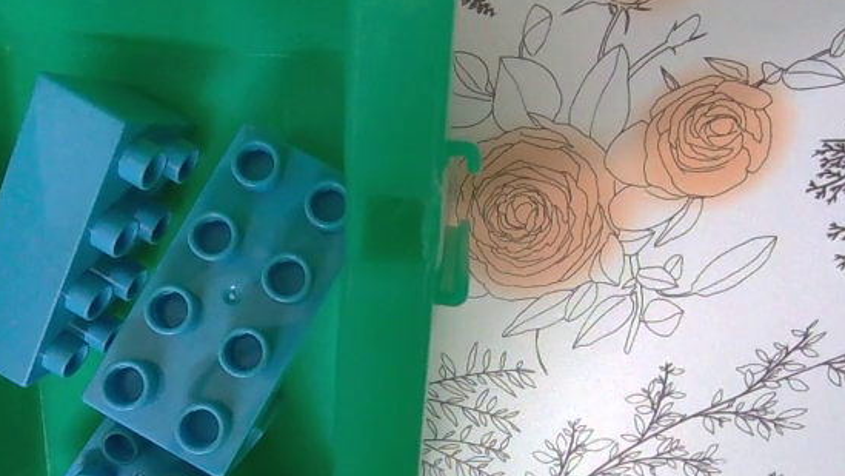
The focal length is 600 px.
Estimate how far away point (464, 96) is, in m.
0.137
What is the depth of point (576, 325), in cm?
14.8
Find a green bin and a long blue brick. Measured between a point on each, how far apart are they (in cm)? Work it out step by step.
Green bin: at (205, 33), depth ≈ 11.8 cm
Long blue brick: at (99, 148), depth ≈ 11.1 cm
Difference in the image plane ≈ 3.0 cm
Depth difference = 11.8 - 11.1 = 0.7 cm
Straight-line distance = √(difference in the image plane² + depth difference²) = √(3.0² + 0.7²) = 3.1 cm
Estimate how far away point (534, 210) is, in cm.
14.2
